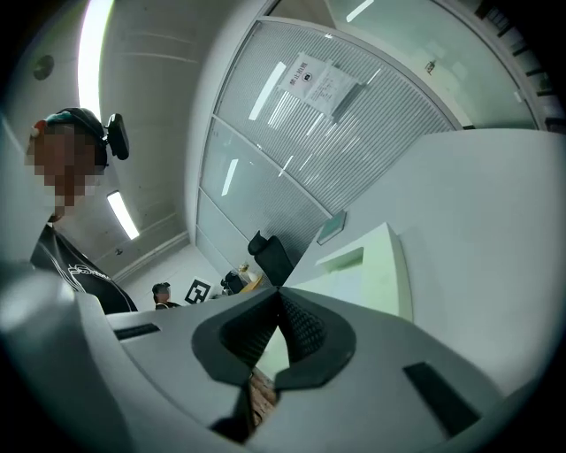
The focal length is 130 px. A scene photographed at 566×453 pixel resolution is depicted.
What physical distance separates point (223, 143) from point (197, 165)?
2.320 ft

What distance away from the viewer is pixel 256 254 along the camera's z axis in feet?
4.968

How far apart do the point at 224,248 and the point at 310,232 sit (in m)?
1.833

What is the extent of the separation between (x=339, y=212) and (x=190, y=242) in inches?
163.15

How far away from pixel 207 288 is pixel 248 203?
132.2cm

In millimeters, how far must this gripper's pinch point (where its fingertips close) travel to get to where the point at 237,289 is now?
3097

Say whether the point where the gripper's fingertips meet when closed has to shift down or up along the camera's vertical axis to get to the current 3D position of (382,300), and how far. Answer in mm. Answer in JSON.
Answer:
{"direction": "down", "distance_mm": 40}

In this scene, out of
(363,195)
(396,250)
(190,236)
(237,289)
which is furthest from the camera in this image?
(190,236)

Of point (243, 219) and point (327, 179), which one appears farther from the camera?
point (243, 219)

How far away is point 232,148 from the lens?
125.0 cm

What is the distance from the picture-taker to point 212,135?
1.308m

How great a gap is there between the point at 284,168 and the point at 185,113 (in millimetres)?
1861

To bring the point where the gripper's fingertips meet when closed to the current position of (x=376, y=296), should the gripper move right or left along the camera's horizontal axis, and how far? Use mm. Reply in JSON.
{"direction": "right", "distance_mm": 128}

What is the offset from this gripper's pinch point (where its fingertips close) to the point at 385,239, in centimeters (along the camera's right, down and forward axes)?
(19.7, -2.5, 10.5)

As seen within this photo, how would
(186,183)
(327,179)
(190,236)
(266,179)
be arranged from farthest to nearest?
(190,236) > (186,183) > (266,179) > (327,179)

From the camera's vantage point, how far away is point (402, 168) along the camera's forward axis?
0.477 metres

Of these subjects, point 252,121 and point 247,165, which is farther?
point 247,165

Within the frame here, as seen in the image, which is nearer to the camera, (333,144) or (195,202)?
(333,144)

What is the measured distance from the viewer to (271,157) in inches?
42.59

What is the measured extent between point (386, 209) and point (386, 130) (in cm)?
61.1

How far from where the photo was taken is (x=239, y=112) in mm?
1011

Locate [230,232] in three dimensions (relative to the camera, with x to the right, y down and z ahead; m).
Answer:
(-0.814, 0.128, 2.003)

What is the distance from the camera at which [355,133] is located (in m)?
0.693

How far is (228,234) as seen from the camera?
2060 mm

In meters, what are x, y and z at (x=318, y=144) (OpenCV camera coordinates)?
(0.256, -0.560, 0.846)

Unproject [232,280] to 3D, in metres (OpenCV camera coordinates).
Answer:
(-1.104, 1.228, 2.704)

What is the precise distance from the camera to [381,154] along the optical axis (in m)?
0.669
